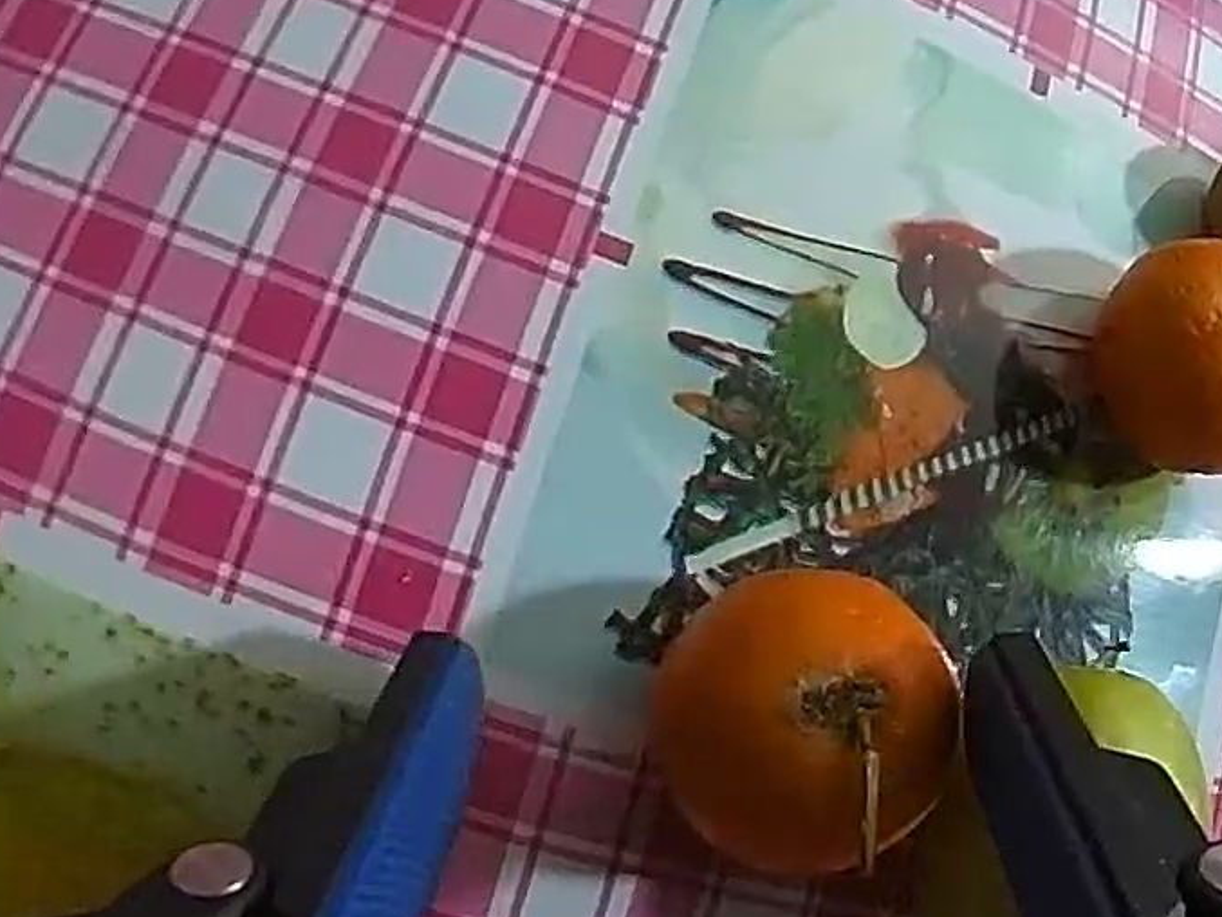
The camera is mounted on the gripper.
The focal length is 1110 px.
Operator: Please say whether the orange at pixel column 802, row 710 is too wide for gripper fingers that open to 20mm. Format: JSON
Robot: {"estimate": true}
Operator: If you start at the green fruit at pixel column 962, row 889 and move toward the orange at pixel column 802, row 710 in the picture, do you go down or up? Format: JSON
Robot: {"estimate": "up"}
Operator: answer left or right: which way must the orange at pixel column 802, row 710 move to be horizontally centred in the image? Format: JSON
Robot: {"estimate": "left"}
